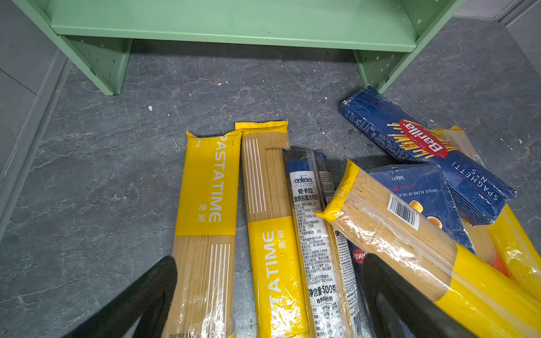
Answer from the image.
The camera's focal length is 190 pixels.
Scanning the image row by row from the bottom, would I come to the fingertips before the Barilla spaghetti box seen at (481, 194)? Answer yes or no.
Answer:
Yes.
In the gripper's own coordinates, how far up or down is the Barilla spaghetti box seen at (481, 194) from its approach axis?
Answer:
Down 7.4 centimetres.
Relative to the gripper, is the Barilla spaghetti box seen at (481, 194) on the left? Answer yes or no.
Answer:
No.
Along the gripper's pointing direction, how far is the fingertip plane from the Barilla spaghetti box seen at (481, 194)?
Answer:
About 16.0 centimetres.
